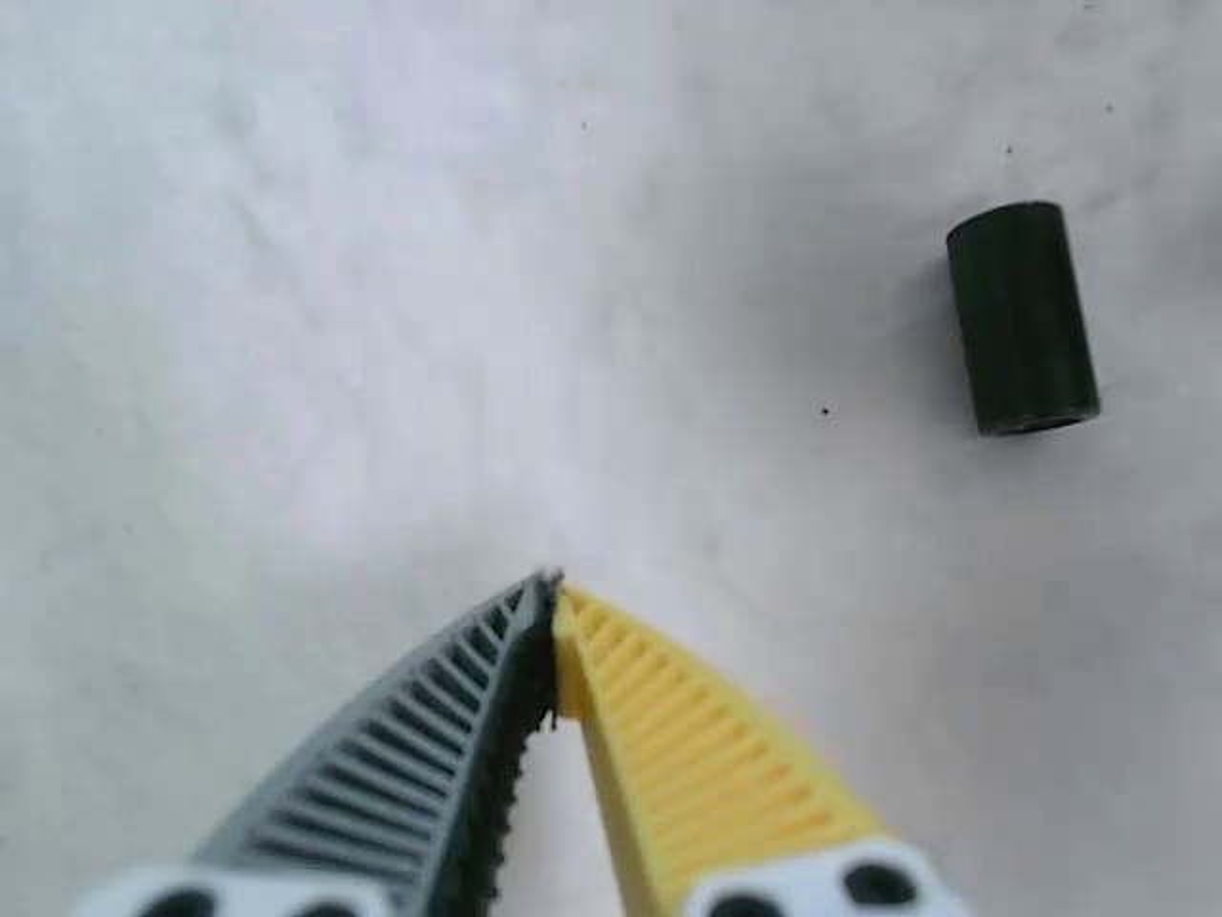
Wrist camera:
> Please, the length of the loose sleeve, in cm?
3.8
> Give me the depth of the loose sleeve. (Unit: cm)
14.0
